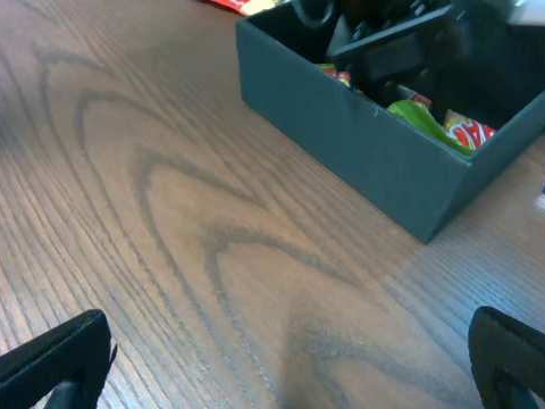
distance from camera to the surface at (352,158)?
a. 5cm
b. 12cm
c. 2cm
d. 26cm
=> d.
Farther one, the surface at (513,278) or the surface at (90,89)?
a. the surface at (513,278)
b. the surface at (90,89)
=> b.
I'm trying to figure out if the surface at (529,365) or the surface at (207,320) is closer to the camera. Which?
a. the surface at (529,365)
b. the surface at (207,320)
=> a.
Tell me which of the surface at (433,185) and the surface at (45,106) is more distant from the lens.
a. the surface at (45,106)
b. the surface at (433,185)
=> a.
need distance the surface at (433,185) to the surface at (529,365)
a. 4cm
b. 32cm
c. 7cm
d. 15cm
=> d.
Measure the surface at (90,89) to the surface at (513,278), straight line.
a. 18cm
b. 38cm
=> b.
